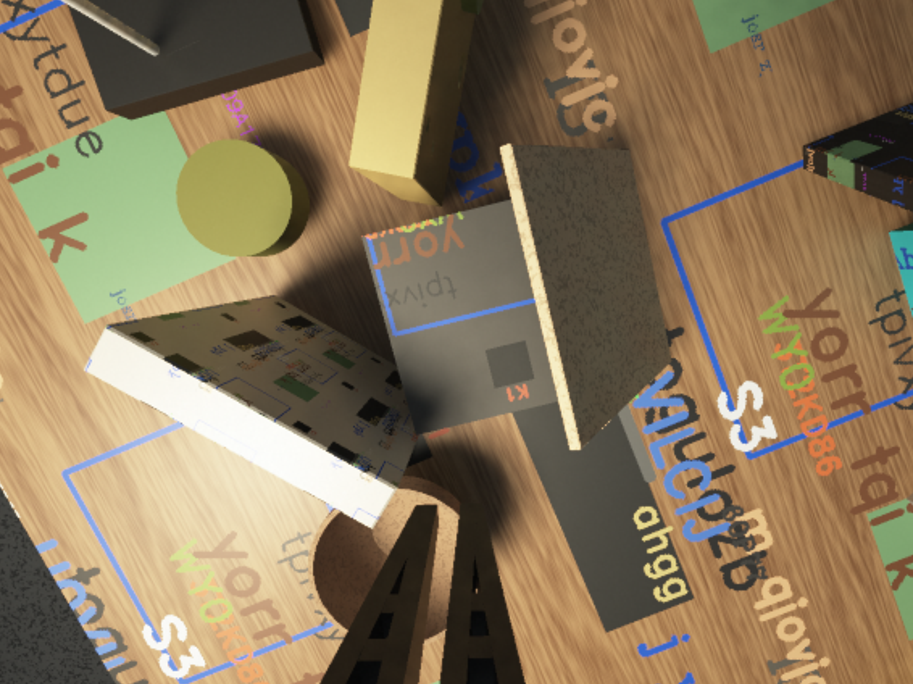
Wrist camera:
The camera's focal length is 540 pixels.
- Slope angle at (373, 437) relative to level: 90 deg
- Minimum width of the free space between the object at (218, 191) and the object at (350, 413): 20 mm
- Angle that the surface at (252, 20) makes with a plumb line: 90 deg
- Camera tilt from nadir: 10 deg
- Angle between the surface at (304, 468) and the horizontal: 0 deg
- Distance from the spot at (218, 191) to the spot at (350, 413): 132 mm
